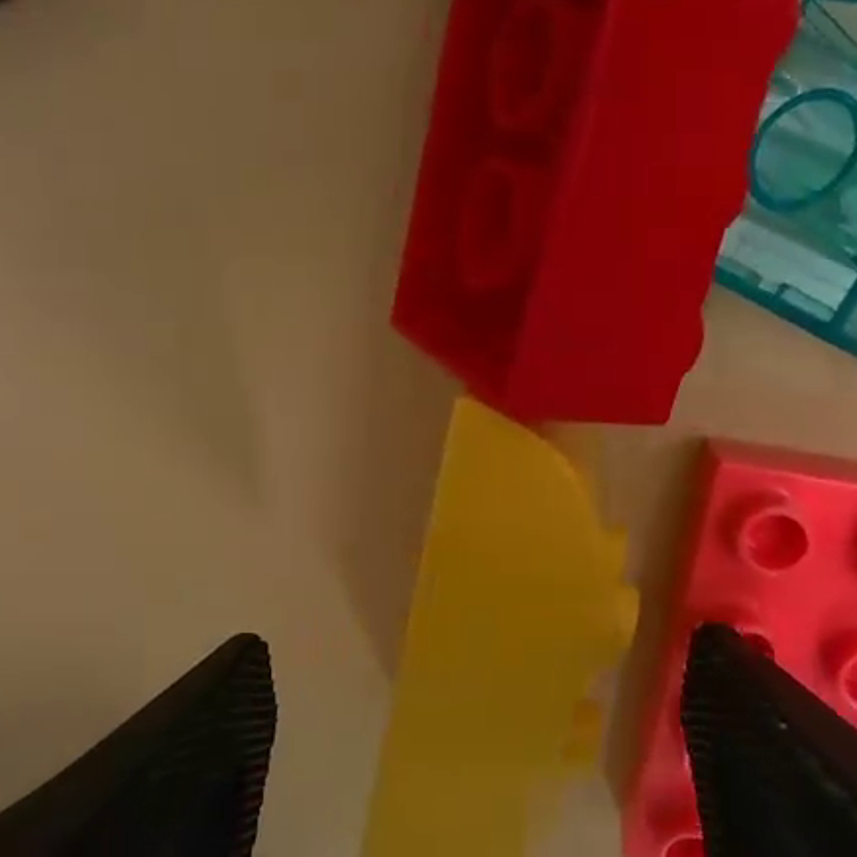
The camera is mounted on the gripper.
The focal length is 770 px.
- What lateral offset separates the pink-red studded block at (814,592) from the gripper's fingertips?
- I'd say 1.7 in right.
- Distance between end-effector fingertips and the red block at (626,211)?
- The fingertips are 2.3 in from the red block at (626,211).
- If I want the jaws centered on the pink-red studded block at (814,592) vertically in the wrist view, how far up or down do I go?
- Roughly 0.3 in up.
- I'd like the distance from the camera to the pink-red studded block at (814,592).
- The camera is 3.8 in from the pink-red studded block at (814,592).
